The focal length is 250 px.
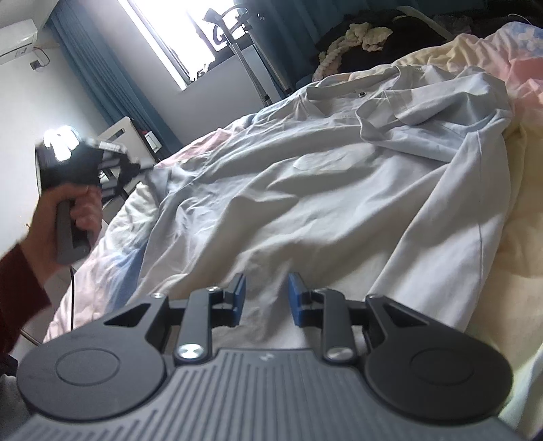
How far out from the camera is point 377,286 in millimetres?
127

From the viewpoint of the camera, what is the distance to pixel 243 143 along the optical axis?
0.420 m

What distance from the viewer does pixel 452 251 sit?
11.3 centimetres

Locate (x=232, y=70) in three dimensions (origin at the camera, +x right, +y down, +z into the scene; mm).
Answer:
(-212, -1004, 1486)

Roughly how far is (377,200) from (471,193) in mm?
72

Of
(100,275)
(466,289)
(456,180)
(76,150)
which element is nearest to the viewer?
(466,289)

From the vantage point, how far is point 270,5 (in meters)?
1.071

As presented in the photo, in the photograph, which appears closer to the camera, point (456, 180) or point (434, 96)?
point (456, 180)

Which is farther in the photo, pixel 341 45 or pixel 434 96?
pixel 341 45

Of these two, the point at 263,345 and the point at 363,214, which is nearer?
the point at 263,345

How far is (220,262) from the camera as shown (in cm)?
21.5

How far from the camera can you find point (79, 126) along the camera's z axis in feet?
5.050

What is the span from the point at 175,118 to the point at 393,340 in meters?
2.041

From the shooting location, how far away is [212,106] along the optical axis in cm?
168.0

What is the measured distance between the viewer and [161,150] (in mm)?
1786

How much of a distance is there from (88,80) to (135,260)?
2110 millimetres

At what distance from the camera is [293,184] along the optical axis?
26.2cm

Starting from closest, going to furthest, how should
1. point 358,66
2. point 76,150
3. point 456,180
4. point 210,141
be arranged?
point 456,180 < point 76,150 < point 210,141 < point 358,66

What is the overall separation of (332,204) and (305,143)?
0.442 feet

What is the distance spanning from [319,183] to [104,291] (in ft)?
1.119

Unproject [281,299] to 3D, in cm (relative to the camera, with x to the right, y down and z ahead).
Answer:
(1.1, 5.3, 16.2)

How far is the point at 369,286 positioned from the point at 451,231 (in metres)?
0.062

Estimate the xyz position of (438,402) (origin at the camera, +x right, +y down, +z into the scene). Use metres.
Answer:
(0.037, 0.039, 0.033)
